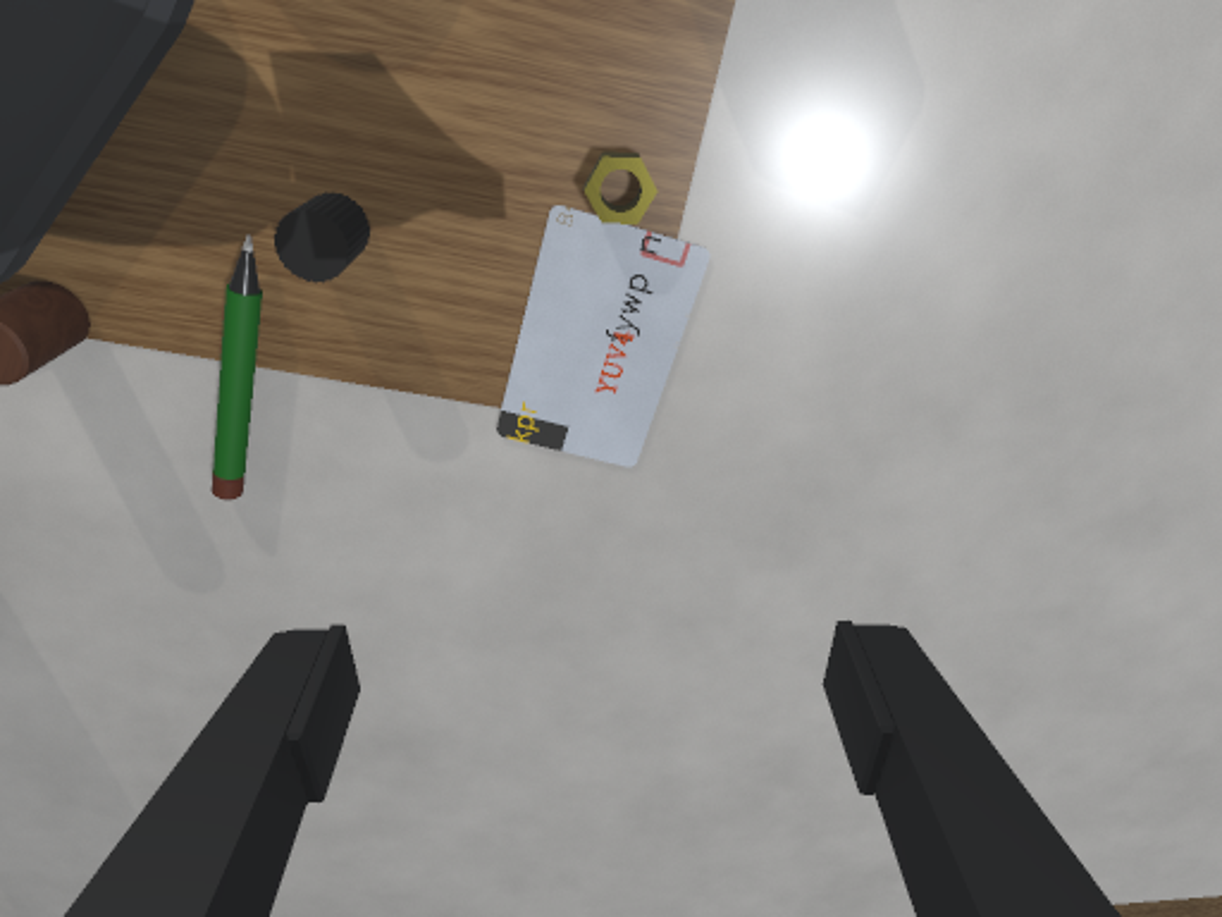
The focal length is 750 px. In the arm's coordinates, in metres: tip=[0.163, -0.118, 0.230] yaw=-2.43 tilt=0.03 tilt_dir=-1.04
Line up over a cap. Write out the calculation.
Cap: at (323, 237)
Where the gripper would land: (589, 271)
Error right in the picture ≈ -0.076 m
Error up in the picture ≈ 0.016 m
Picture right, in the arm's axes = (cos(yaw), sin(yaw)) = (cos(-2.43), sin(-2.43)) = (-0.757, -0.653)
Picture up, in the arm's axes = (-sin(yaw), cos(yaw)) = (0.653, -0.757)
Move = error right × picture right + error up × picture up = -0.076 × (-0.757, -0.653) + 0.016 × (0.653, -0.757) = (0.068, 0.038) m
Goal = tip + move = (0.163, -0.118) + (0.068, 0.038) = (0.231, -0.080) m
Length of the move = √(0.068² + 0.038²) = 0.078 m
Lined up to begin with (within 0.02 m)? 0.078 ≥ 0.02, so no
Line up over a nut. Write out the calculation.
Nut: at (619, 211)
Where the gripper would land: (589, 271)
Error right in the picture ≈ 0.010 m
Error up in the picture ≈ 0.021 m
Picture right, in the arm's axes = (cos(yaw), sin(yaw)) = (cos(-2.43), sin(-2.43)) = (-0.757, -0.653)
Picture up, in the arm's axes = (-sin(yaw), cos(yaw)) = (0.653, -0.757)
Move = error right × picture right + error up × picture up = 0.010 × (-0.757, -0.653) + 0.021 × (0.653, -0.757) = (0.006, -0.022) m
Goal = tip + move = (0.163, -0.118) + (0.006, -0.022) = (0.169, -0.140) m
Length of the move = √(0.006² + (-0.022)²) = 0.023 m
Lined up to begin with (within 0.02 m)? 0.023 ≥ 0.02, so no
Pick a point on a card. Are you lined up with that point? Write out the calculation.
Card: at (600, 335)
Where the gripper would land: (589, 271)
Error right in the picture ≈ 0.004 m
Error up in the picture ≈ -0.022 m
Picture right, in the arm's axes = (cos(yaw), sin(yaw)) = (cos(-2.43), sin(-2.43)) = (-0.757, -0.653)
Picture up, in the arm's axes = (-sin(yaw), cos(yaw)) = (0.653, -0.757)
Move = error right × picture right + error up × picture up = 0.004 × (-0.757, -0.653) + (-0.022) × (0.653, -0.757) = (-0.017, 0.014) m
Goal = tip + move = (0.163, -0.118) + (-0.017, 0.014) = (0.146, -0.104) m
Length of the move = √((-0.017)² + 0.014²) = 0.022 m
Lined up (within 0.02 m)? 0.022 ≥ 0.02, so no
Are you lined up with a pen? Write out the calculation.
Pen: at (237, 376)
Where the gripper would land: (589, 271)
Error right in the picture ≈ -0.117 m
Error up in the picture ≈ -0.033 m
Picture right, in the arm's axes = (cos(yaw), sin(yaw)) = (cos(-2.43), sin(-2.43)) = (-0.757, -0.653)
Picture up, in the arm's axes = (-sin(yaw), cos(yaw)) = (0.653, -0.757)
Move = error right × picture right + error up × picture up = -0.117 × (-0.757, -0.653) + (-0.033) × (0.653, -0.757) = (0.067, 0.101) m
Goal = tip + move = (0.163, -0.118) + (0.067, 0.101) = (0.230, -0.017) m
Length of the move = √(0.067² + 0.101²) = 0.121 m
Lined up (within 0.02 m)? 0.121 ≥ 0.02, so no
